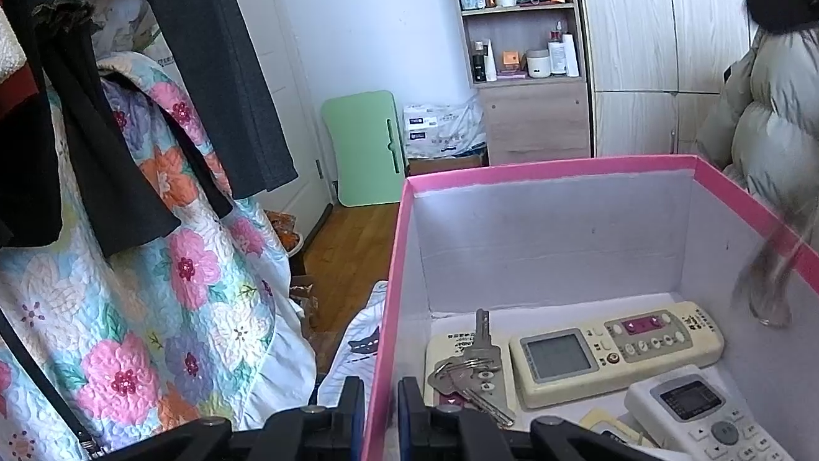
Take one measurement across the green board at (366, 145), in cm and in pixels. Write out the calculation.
Real size ≈ 58.4 cm
Edges: (356, 94), (378, 204)
Size in pixels = √((378 - 356)² + (204 - 94)²) = 112 px
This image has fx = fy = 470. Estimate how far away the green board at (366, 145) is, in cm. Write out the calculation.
Distance from the camera = focal length · real size / size in pixels = 470 · 58.4 / 112 = 245.1 cm
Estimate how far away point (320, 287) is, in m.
1.82
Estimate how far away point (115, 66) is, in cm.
72.1
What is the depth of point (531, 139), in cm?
178.7
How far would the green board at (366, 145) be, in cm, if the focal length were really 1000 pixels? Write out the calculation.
Distance from the camera = focal length · real size / size in pixels = 1000 · 58.4 / 112 = 521.4 cm
